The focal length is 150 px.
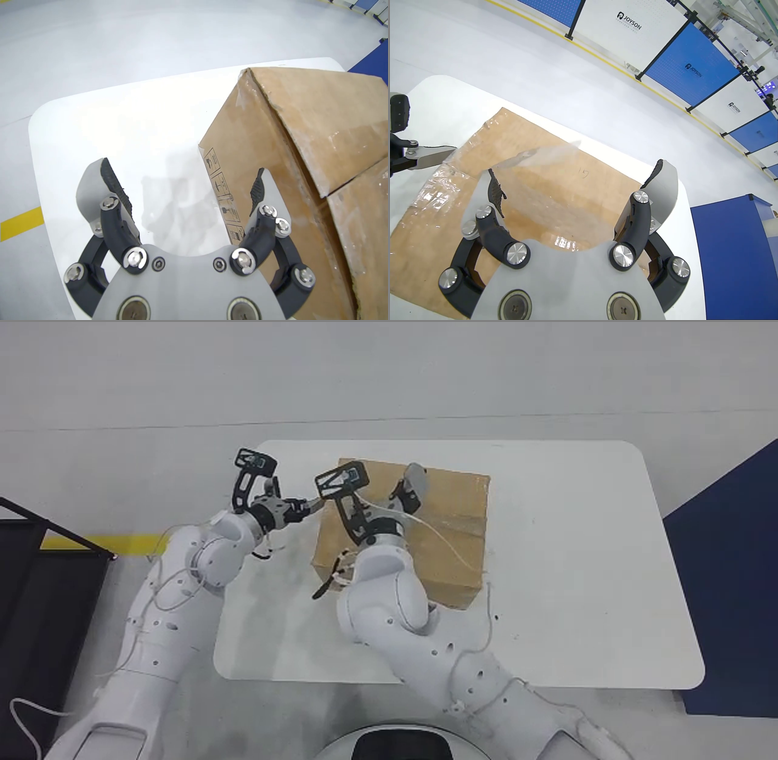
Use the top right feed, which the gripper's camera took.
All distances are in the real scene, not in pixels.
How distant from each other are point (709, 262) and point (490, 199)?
3.354ft

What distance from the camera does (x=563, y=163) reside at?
230 mm

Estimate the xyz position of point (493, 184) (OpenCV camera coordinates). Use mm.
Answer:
(-59, 20, 105)

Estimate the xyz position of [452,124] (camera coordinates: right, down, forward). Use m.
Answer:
(-0.286, -0.077, 0.339)

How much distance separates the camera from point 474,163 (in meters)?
0.18

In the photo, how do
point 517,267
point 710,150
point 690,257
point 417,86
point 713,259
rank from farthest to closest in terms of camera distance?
1. point 710,150
2. point 713,259
3. point 690,257
4. point 417,86
5. point 517,267

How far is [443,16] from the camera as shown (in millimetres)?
1412

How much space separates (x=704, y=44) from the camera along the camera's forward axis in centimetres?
209.3

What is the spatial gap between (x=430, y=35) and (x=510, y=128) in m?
1.96

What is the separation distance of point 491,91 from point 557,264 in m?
1.49

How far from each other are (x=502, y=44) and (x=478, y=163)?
1.99 meters

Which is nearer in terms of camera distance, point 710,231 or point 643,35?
point 710,231

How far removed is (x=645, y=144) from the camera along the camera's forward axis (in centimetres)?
181.7

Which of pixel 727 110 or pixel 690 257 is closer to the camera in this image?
pixel 690 257

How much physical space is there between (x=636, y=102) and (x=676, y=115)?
3.712 ft

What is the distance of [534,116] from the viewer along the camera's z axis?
451 mm

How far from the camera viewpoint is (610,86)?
6.879 feet

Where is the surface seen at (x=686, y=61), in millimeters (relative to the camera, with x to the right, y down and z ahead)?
(1929, -1669, 2345)

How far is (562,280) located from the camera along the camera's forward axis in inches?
2.03

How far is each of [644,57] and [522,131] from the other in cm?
302.4

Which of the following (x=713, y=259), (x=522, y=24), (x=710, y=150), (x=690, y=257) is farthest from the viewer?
(x=710, y=150)

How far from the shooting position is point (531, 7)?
2013 millimetres
